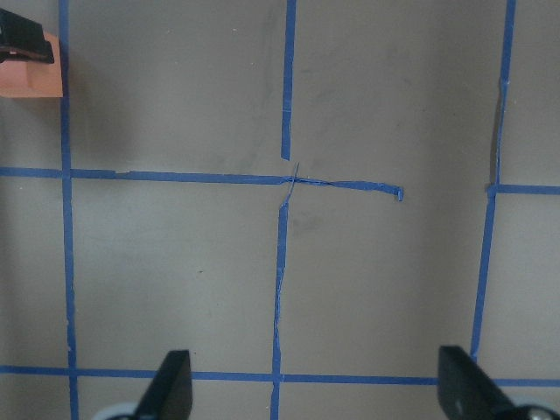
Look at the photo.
Looking down the gripper's axis, the fingertips are behind the orange block by 23.7 cm.
Depth aside, aligning with the orange block needs a move of 25.8 cm to the left and 15.9 cm up.
